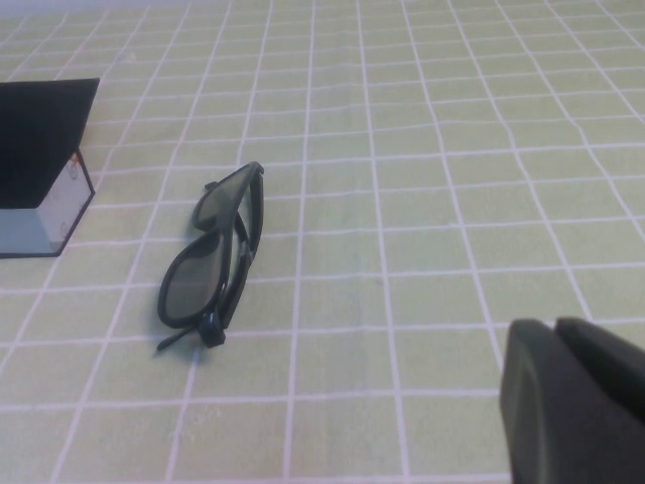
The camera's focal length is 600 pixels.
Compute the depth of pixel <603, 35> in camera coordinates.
approx. 0.58m
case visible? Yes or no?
yes
